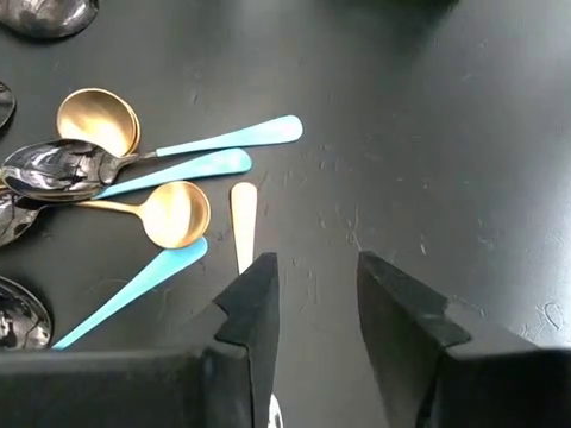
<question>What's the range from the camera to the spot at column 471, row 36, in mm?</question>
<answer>About 331 millimeters</answer>
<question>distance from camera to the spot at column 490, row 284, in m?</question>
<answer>About 0.306 meters</answer>
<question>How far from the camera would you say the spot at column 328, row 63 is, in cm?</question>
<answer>About 28.1 centimeters</answer>
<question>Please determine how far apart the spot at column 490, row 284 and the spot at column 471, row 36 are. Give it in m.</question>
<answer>About 0.210 meters</answer>
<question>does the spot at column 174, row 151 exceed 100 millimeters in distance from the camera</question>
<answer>Yes</answer>
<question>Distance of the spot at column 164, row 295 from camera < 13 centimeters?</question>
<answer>No</answer>
